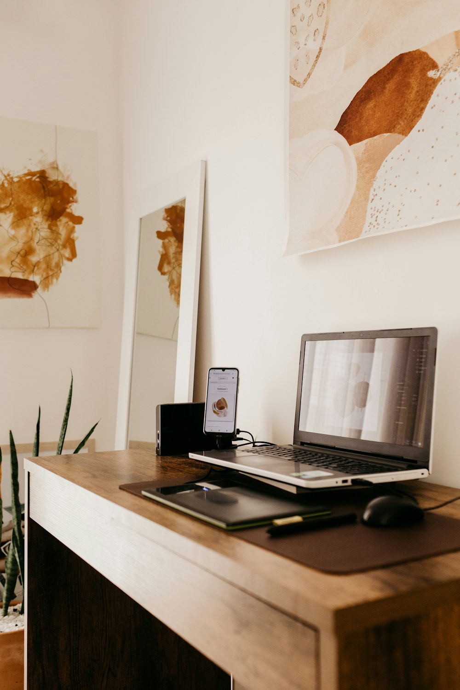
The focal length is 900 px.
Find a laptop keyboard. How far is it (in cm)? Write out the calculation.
Pixel: (322, 459)
Edges: (239, 448), (400, 470)
Apparent size = √((400 - 239)² + (470 - 448)²) = 162 px
Actual size ≈ 30.3 cm
Distance = focal length · actual size / apparent size = 900 · 30.3 / 162 = 168.3 cm
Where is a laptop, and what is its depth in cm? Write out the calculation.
Pixel: (352, 412)
Edges: (259, 477), (435, 357)
Apparent size = √((435 - 259)² + (477 - 357)²) = 213 px
Actual size ≈ 40.6 cm
Distance = focal length · actual size / apparent size = 900 · 40.6 / 213 = 171.5 cm
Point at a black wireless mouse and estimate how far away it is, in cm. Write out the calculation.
Pixel: (392, 512)
Edges: (363, 513), (423, 510)
Apparent size = √((423 - 363)² + (513 - 510)²) = 60 px
Actual size ≈ 9.1 cm
Distance = focal length · actual size / apparent size = 900 · 9.1 / 60 = 136.5 cm
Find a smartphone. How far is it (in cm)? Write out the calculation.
Pixel: (221, 401)
Edges: (219, 435), (223, 366)
Apparent size = √((223 - 219)² + (435 - 366)²) = 69 px
Actual size ≈ 16.0 cm
Distance = focal length · actual size / apparent size = 900 · 16.0 / 69 = 208.7 cm
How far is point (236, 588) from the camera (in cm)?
124.7
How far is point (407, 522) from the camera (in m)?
1.372
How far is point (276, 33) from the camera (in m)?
2.153
